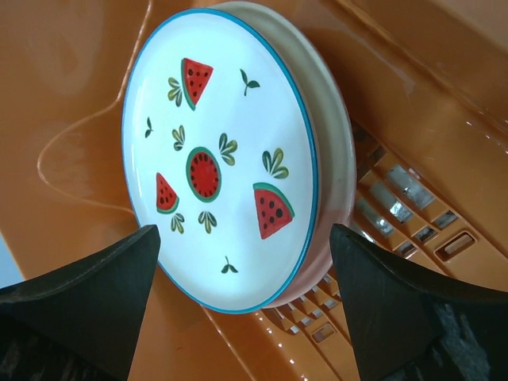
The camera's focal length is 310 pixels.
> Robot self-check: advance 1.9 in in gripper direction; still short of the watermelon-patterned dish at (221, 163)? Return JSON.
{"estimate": true}
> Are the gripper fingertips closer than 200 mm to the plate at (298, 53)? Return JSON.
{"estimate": true}
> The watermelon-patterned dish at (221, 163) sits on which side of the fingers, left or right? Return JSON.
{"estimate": "left"}
